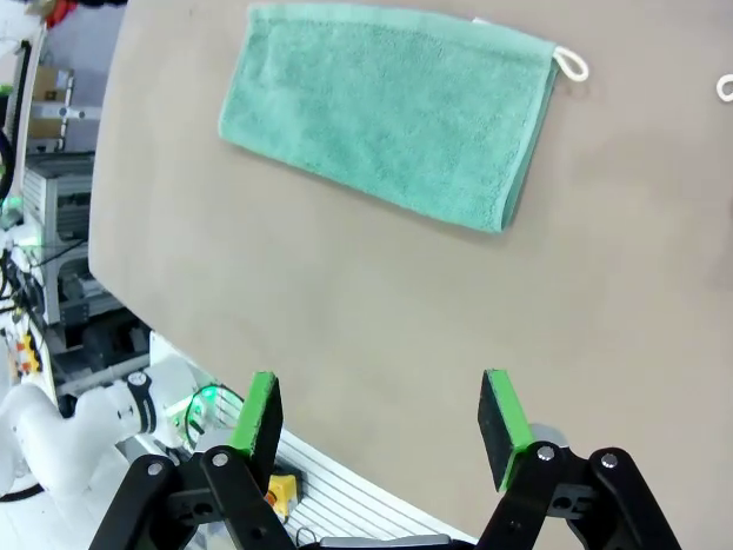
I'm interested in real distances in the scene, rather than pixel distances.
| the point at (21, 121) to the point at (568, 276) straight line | 159.9 cm |
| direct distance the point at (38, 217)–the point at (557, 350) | 176.2 cm |
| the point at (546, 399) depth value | 33.9 cm |
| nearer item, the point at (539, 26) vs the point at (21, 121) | The point at (539, 26) |
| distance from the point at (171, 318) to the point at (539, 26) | 60.7 cm |
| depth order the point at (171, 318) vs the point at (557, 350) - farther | The point at (171, 318) |
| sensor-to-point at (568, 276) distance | 31.9 cm |
